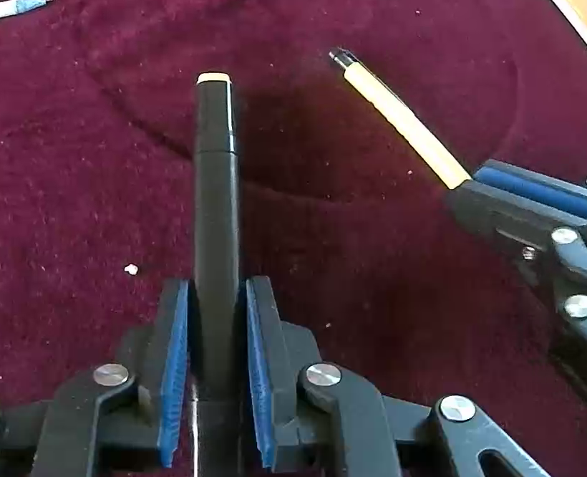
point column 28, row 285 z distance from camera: 4.6 inches.
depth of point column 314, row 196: 5.9 inches.
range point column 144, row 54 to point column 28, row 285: 4.1 inches.
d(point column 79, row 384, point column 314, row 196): 3.9 inches.
